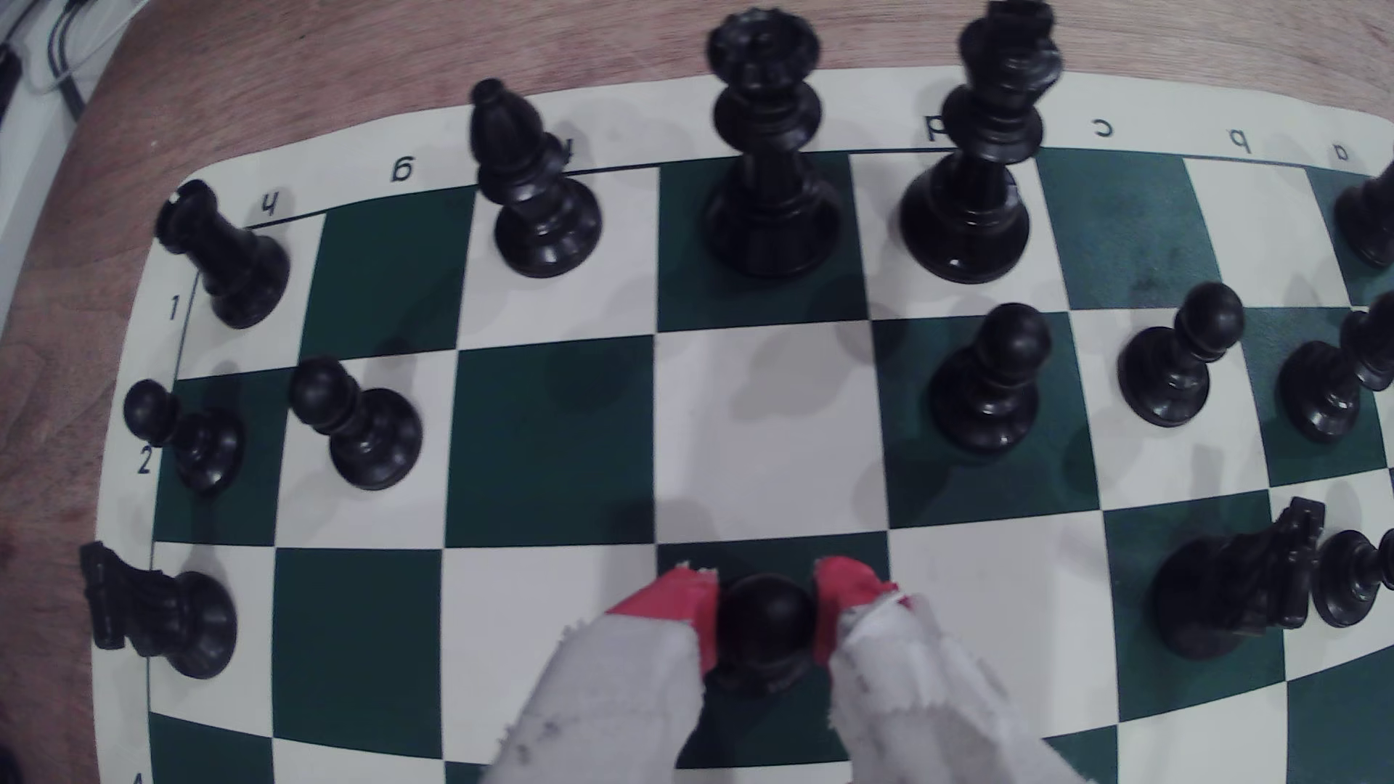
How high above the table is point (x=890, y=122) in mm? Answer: 0
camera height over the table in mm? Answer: 140
